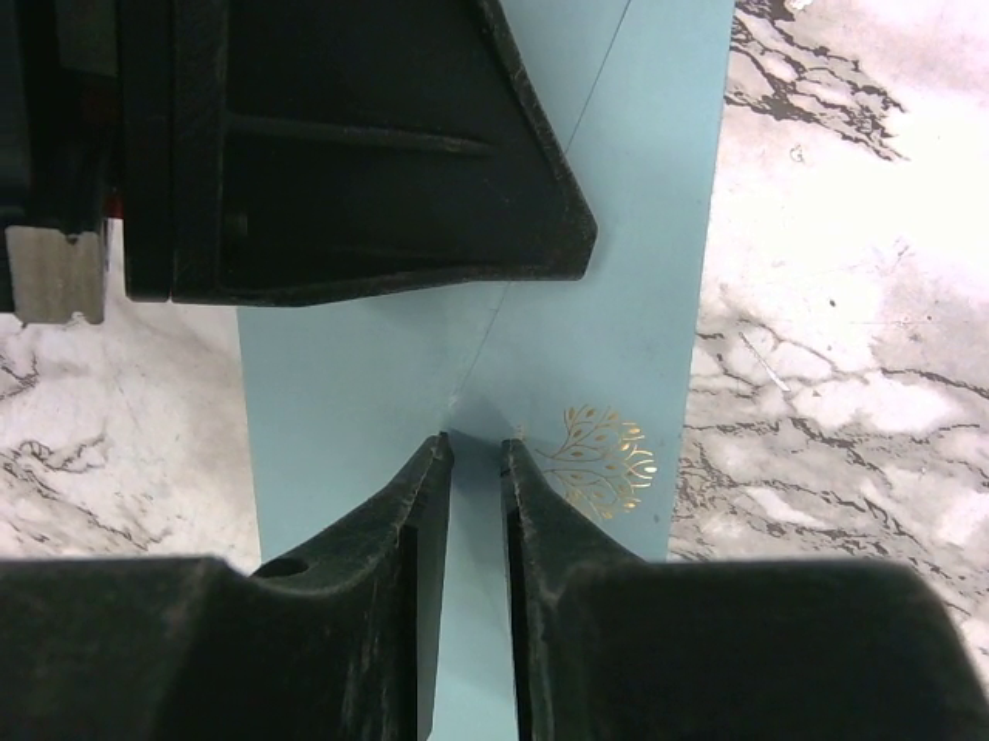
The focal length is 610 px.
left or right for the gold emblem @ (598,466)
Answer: The gold emblem @ (598,466)? right.
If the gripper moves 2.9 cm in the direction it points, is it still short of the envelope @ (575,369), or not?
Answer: no
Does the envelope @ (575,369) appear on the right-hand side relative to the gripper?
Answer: yes
